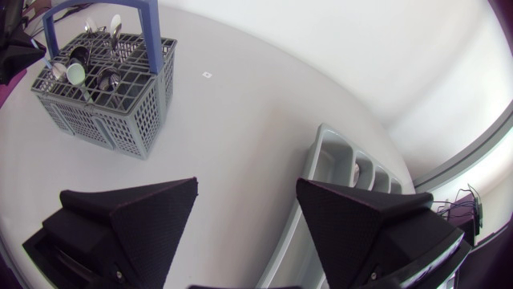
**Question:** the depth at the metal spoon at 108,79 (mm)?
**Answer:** About 155 millimetres

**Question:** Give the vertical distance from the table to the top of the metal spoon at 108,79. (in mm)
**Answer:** About 126 millimetres

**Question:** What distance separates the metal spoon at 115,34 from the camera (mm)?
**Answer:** About 164 millimetres

